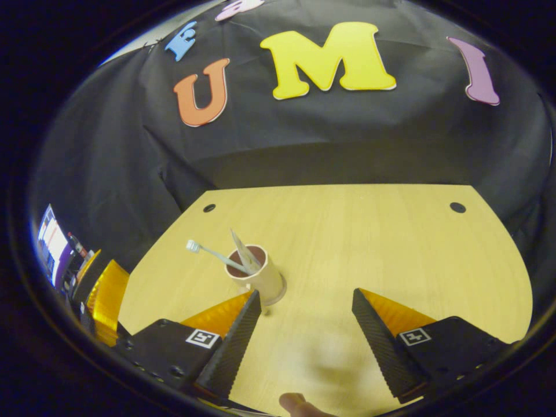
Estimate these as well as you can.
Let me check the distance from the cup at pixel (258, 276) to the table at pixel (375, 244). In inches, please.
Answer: 9.7
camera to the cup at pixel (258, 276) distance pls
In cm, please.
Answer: 24.7
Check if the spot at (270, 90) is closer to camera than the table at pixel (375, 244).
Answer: no
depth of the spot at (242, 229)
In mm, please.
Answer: 498
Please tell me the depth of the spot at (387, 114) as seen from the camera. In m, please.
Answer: 0.352
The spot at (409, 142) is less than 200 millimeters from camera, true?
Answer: no
